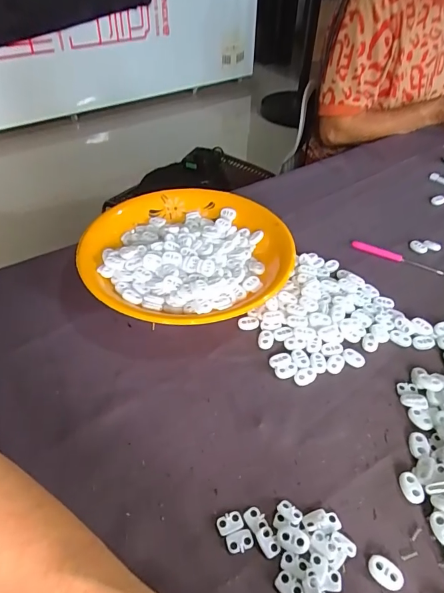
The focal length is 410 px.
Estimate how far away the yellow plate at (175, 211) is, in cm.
47.9
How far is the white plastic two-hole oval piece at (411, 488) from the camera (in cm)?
31.3
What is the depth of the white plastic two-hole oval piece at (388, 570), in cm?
27.2
